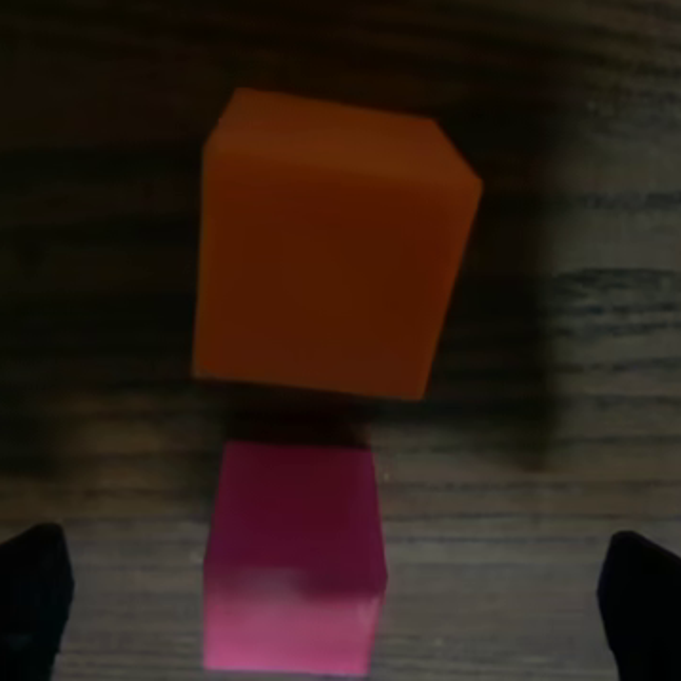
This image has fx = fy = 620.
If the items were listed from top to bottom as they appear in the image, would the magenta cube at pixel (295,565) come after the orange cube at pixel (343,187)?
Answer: yes
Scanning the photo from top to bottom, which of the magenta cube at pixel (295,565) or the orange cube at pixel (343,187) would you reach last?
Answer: the magenta cube
